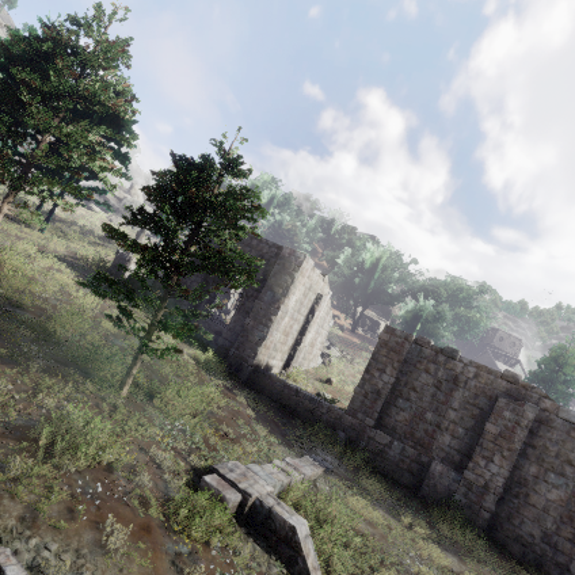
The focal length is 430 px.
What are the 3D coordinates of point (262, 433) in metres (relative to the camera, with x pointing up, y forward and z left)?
(-5.29, 15.49, 0.95)

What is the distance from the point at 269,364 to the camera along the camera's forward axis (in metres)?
23.4

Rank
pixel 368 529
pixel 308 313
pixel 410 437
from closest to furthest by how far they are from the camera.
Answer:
pixel 368 529 → pixel 410 437 → pixel 308 313

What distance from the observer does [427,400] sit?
18389mm

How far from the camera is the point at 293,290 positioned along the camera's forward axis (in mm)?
21375

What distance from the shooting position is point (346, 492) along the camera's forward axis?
46.3 ft

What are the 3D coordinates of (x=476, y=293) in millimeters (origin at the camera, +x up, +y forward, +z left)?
(-946, 59031, -24616)

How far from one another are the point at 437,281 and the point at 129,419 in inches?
2187

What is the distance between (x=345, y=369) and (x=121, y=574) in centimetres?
2927

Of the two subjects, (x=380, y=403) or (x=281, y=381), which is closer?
(x=380, y=403)

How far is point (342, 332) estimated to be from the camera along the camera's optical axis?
2070 inches

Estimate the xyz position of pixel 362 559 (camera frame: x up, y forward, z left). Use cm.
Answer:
(-699, 1113, -190)

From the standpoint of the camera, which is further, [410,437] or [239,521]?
[410,437]

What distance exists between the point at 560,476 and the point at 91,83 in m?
22.5

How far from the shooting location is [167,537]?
7550 mm

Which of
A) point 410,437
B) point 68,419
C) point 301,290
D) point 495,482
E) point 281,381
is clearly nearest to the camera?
point 68,419

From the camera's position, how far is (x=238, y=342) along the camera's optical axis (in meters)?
21.1

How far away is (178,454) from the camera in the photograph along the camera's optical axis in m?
10.8

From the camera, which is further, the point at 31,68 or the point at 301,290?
the point at 301,290

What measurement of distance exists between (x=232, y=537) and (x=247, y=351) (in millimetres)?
12436

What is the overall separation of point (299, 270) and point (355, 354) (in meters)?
21.9

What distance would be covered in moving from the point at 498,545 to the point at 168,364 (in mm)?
13571

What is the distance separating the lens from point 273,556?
9.13 m
